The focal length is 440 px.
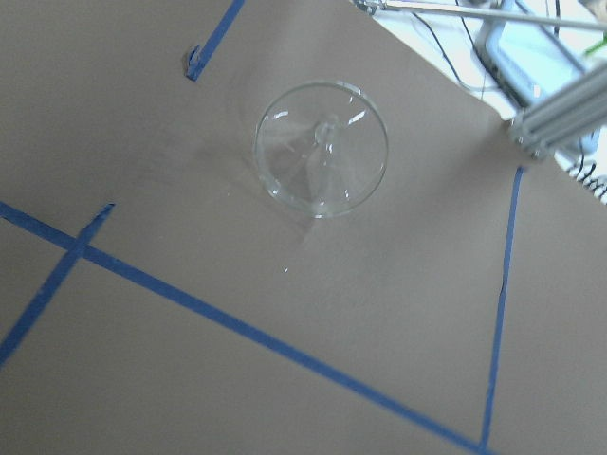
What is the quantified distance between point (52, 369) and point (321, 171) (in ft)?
0.890

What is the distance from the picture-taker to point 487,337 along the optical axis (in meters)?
0.456

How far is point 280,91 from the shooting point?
434mm

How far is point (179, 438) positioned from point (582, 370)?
18.04 inches

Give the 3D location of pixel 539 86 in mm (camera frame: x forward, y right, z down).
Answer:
(815, 437, -265)

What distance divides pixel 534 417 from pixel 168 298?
39.0cm

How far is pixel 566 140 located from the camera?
548 mm

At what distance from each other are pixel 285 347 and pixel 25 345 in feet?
0.590

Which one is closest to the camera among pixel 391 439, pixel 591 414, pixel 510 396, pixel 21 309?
pixel 21 309

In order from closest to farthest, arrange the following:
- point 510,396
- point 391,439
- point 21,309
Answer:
point 21,309 → point 391,439 → point 510,396

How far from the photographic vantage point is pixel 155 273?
1.072ft

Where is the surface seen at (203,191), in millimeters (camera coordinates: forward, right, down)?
(364, -83, -32)

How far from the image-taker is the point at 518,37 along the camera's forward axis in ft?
2.760

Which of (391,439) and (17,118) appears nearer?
(17,118)

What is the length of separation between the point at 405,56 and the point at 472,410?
404 mm

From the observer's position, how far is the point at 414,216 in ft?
1.515

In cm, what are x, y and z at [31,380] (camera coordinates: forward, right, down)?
(27.3, -16.9, 9.4)

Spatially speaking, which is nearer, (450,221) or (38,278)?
(38,278)

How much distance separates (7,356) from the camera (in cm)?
27.1

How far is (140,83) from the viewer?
1.211 feet

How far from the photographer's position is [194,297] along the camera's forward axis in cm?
33.5

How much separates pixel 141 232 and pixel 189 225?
0.036 metres

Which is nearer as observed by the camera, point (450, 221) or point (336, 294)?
point (336, 294)
